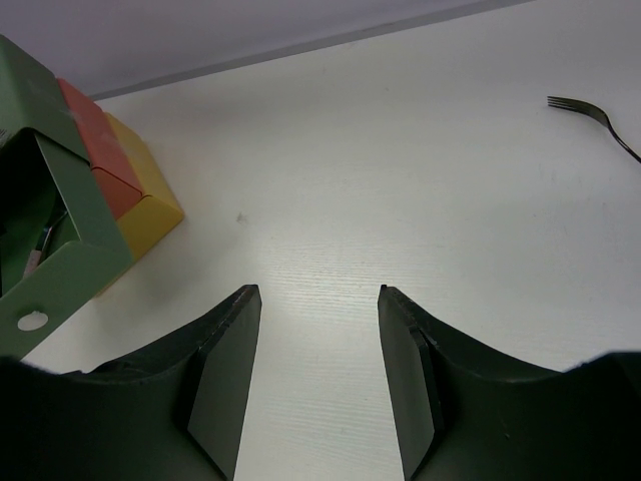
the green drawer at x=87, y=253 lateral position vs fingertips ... left: 19 cm
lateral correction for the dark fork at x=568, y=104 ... right: 25 cm
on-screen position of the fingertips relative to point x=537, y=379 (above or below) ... above
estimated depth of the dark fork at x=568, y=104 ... 39 cm
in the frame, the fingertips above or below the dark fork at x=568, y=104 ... below
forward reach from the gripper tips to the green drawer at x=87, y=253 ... 12 cm
